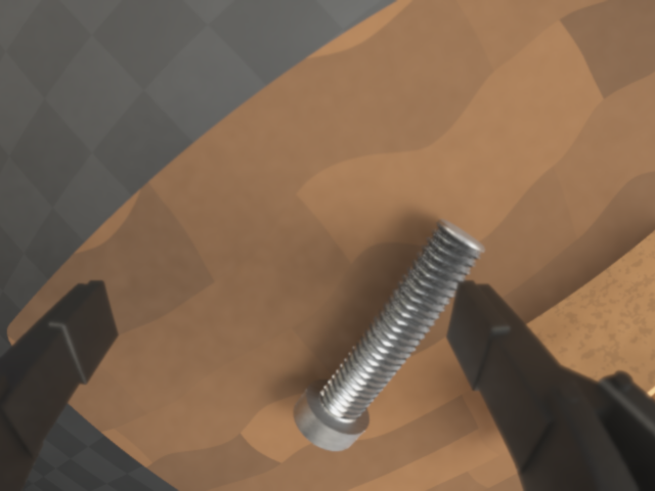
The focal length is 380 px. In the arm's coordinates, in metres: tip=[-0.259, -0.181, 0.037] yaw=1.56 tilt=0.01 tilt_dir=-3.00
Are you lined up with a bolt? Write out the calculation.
Bolt: pixel (387, 341)
Going straight down, the gripper lands at: (284, 250)
Gap right in the image ≈ 0.037 m
Gap up in the image ≈ -0.026 m
Image right, in the arm's axes = (cos(yaw), sin(yaw)) = (cos(1.56), sin(1.56)) = (0.011, 1.000)
Image up, in the arm's axes = (-sin(yaw), cos(yaw)) = (-1.000, 0.011)
Move = gap right · image right + gap up · image up = 0.037 · (0.011, 1.000) + (-0.026) · (-1.000, 0.011) = (0.026, 0.037) m
Goal = tip + move = (-0.259, -0.181) + (0.026, 0.037) = (-0.233, -0.144) m
Length of the move = √(0.026² + 0.037²) = 0.045 m
Lined up (within 0.02 m)? 0.045 ≥ 0.02, so no
